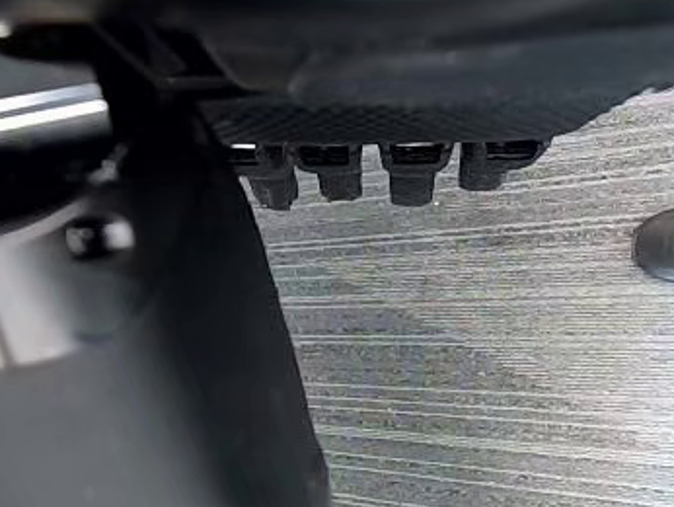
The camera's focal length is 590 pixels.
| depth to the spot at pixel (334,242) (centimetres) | 74.1 |
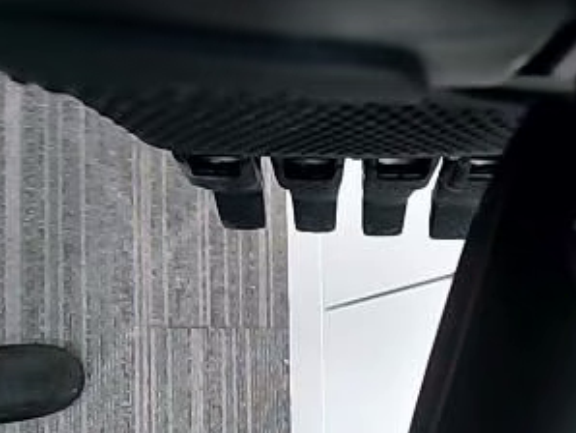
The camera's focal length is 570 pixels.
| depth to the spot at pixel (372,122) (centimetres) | 7.8 |
